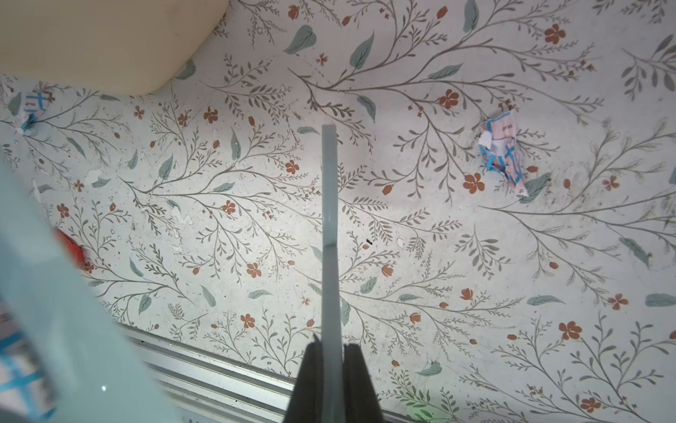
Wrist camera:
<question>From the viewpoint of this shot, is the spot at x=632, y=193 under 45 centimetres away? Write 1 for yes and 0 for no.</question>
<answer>1</answer>
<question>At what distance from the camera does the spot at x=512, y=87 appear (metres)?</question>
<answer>0.232 metres</answer>
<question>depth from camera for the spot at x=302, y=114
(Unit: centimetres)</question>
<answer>27.0 centimetres</answer>
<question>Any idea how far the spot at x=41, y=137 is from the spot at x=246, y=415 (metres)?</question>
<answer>0.430 metres</answer>
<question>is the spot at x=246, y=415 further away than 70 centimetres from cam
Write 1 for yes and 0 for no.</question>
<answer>0</answer>
